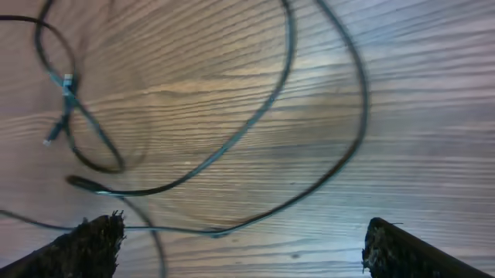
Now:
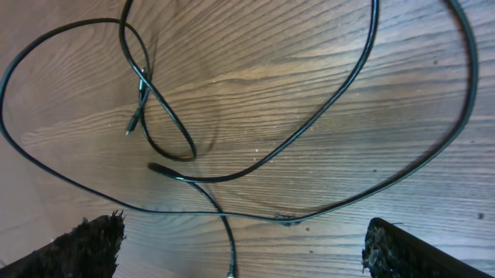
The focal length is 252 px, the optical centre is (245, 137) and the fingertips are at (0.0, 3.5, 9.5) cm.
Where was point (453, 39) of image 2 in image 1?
[351, 71]
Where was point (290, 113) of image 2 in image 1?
[219, 128]
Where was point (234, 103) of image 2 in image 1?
[166, 116]
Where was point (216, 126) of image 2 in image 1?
[147, 138]
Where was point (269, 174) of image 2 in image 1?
[199, 186]
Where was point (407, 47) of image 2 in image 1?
[318, 74]
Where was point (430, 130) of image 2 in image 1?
[335, 147]
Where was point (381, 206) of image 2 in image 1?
[299, 216]
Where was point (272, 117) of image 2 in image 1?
[202, 131]
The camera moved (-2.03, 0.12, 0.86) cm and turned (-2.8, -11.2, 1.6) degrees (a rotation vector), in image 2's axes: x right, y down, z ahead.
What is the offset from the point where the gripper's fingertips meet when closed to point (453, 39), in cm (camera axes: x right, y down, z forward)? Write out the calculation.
Same point in image 1: (351, 71)
Lens distortion: small
Corrected for the turn = (351, 71) rotated by (2.8, 11.2, -1.6) degrees = (415, 45)
Shift in x = 415 - 453 = -38 px
Pixels from centre = 415 - 245 = 170 px
Depth = (focal length * move right - pixels from centre * move ahead) / shift = (252 * (-2.03) - 170 * 0.86) / (-38) = (-511.56 - 146.2) / (-38) = -657.76 / (-38) = 17.3 cm
Right of the camera ~ 14.5 cm
Down from the camera ~ -6.8 cm
From the fingertips = (right, down, depth) - fingertips = (14.5, -6.8, 17.3) - (0.0, 3.5, 9.5) = (14.5, -10.3, 7.8) cm
Would closing now pinch that exact spot? no
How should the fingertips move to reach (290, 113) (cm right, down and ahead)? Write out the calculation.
Same point in image 1: (219, 128)
Lens distortion: small
Corrected for the turn = (219, 128) rotated by (2.8, 11.2, -1.6) degrees = (268, 116)
Shift in x = 268 - 290 = -22 px
Pixels from centre = 268 - 245 = 23 px
Depth = (focal length * move right - pixels from centre * move ahead) / shift = (252 * (-2.03) - 23 * 0.86) / (-22) = (-511.56 - 19.78) / (-22) = -531.34 / (-22) = 24.2 cm
Right of the camera = (x - centre x) * depth / focal length = (290 - 245) * 24.2 / 252 = 4.3 cm
Down from the camera = (y - centre y) * depth / focal length = (113 - 137) * 24.2 / 252 = -2.3 cm
From the fingertips = (right, down, depth) - fingertips = (4.3, -2.3, 24.2) - (0.0, 3.5, 9.5) = (4.3, -5.8, 14.7) cm
Would closing now pinch that exact spot? no
